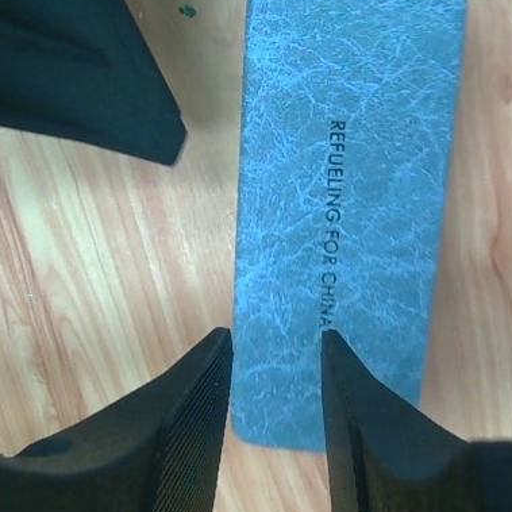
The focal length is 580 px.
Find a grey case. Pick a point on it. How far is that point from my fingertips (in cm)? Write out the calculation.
Where the fingertips would meet: at (274, 344), depth ≈ 14.9 cm
Grey case: at (355, 27), depth ≈ 17.2 cm
Forward = object depth - fingertip depth = 17.2 - 14.9 = 2.3 cm
Right of the fingertips ≈ 2.3 cm
Down from the fingertips ≈ -9.1 cm
Distance = sqrt(forward^2 + right^2 + down^2) = sqrt(2.3^2 + 2.3^2 + (-9.1)^2) = 9.7 cm
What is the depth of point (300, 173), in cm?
18.3
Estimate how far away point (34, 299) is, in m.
0.236
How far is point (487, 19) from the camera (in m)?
0.200
